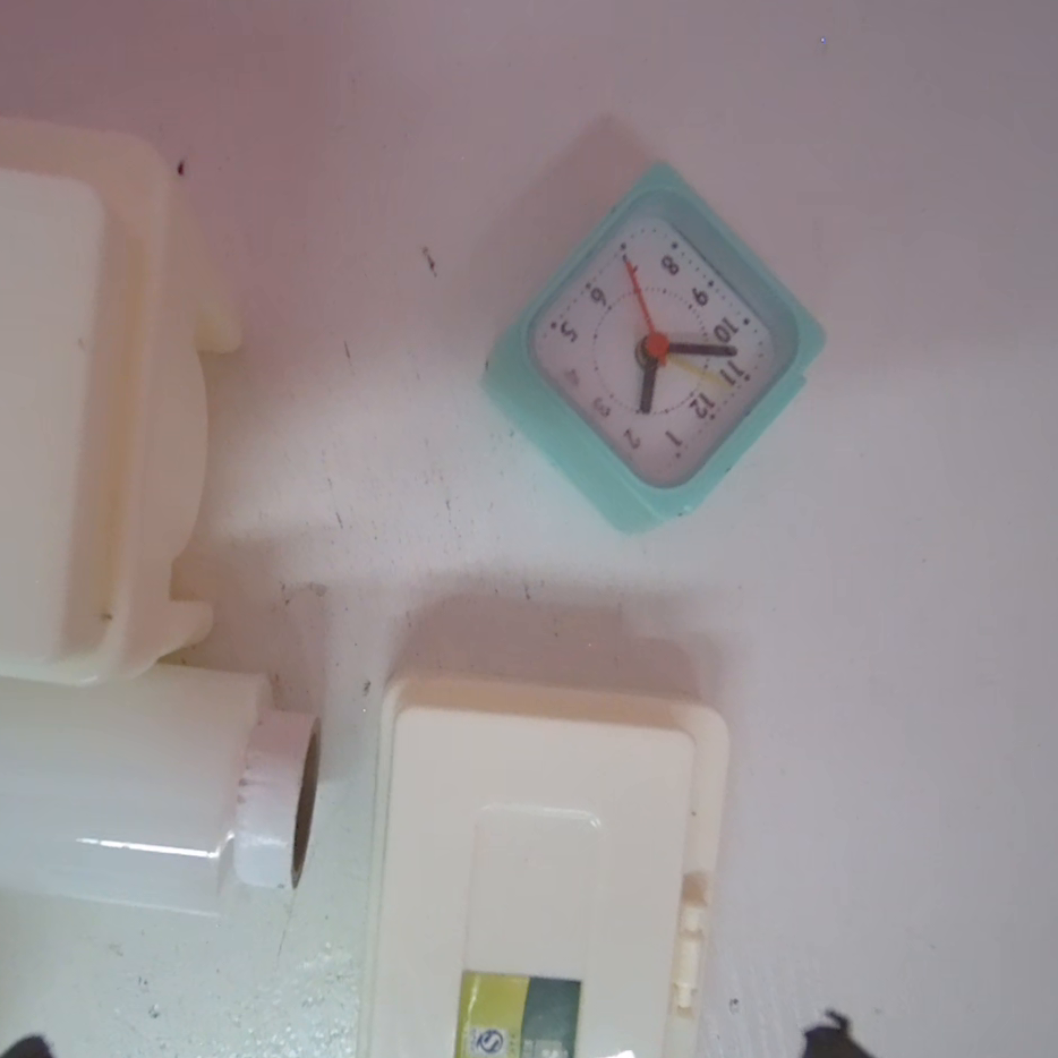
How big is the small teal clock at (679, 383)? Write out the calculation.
Actual size ≈ 6.1 cm
Edge pixels: (562, 266), (746, 450)
Size in the image = √((746 - 562)² + (450 - 266)²) = 260 px
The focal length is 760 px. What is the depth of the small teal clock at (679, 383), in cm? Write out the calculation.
Distance = focal length × actual size / size in the image = 760 × 6.1 / 260 = 17.8 cm
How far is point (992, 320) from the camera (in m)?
0.22
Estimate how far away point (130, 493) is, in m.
0.14
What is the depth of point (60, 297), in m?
0.13
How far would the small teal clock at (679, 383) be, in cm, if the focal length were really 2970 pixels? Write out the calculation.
Distance = focal length × actual size / size in the image = 2970 × 6.1 / 260 = 69.7 cm
